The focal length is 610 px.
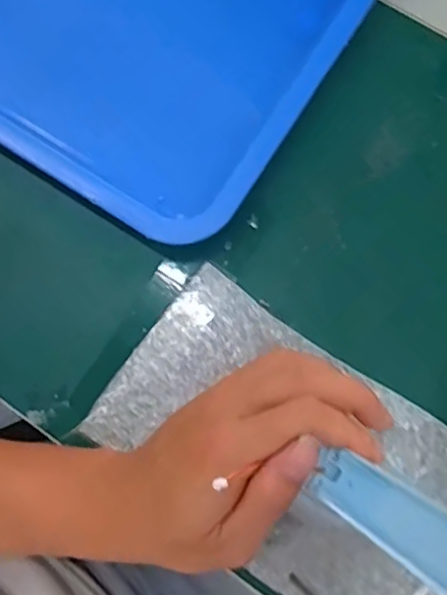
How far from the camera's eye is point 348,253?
372 mm

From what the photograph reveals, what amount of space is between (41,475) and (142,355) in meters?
0.084

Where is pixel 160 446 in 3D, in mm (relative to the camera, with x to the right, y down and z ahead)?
(-31, 73, 314)

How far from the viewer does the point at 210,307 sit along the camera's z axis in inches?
14.51

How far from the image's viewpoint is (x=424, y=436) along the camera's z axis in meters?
0.343

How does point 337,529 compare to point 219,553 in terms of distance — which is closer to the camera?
point 219,553

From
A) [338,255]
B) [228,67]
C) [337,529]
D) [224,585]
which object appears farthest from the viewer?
[224,585]

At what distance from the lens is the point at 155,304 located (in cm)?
37.4

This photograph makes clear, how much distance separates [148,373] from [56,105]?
0.231m

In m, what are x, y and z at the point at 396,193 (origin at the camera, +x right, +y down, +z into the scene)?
(0.108, -0.066, 0.374)

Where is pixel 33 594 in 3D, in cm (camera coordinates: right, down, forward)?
(-11.0, 17.1, 37.5)

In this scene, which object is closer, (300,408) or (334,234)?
(300,408)

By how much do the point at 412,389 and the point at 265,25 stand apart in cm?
27.0

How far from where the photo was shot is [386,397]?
35.1cm

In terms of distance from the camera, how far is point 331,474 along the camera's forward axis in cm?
29.5

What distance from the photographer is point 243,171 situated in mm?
348

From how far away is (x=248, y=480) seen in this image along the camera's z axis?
0.278 m

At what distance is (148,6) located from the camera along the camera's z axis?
0.440 meters

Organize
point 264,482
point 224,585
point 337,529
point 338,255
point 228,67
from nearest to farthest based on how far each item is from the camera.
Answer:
point 264,482 < point 337,529 < point 338,255 < point 228,67 < point 224,585

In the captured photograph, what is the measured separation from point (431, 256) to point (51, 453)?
246mm

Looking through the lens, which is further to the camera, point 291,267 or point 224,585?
point 224,585

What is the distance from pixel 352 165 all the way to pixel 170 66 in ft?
0.553

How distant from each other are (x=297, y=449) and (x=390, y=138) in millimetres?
213
